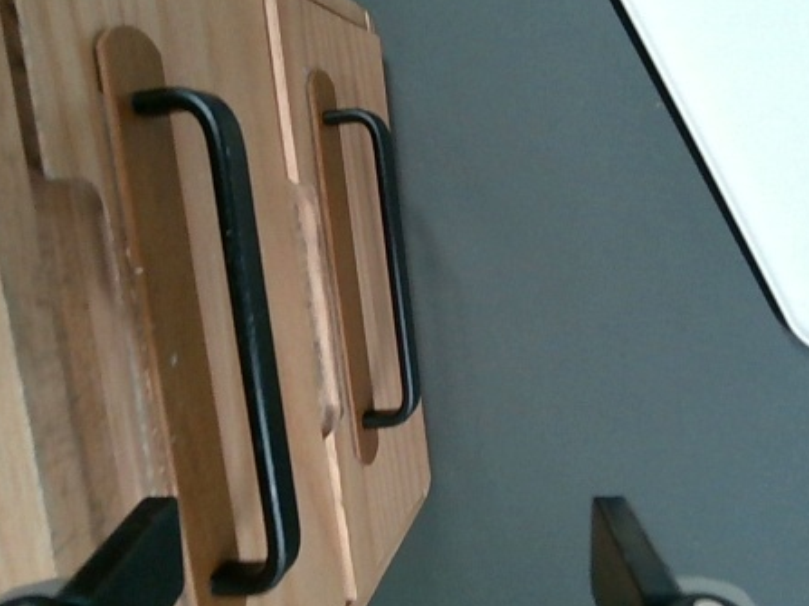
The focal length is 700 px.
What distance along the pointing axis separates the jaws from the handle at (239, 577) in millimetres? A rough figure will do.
69
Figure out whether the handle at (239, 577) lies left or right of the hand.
left
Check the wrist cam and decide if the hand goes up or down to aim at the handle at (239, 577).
down
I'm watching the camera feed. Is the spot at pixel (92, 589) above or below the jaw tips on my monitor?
below
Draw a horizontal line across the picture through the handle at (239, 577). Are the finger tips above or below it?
above
